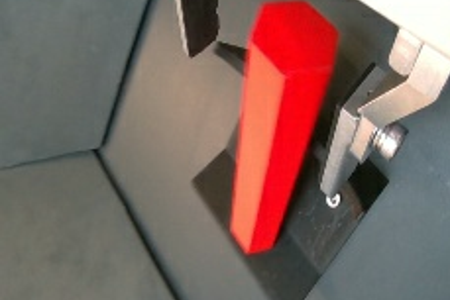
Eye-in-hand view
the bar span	6 inches.
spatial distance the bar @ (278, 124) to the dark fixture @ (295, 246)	5 inches.
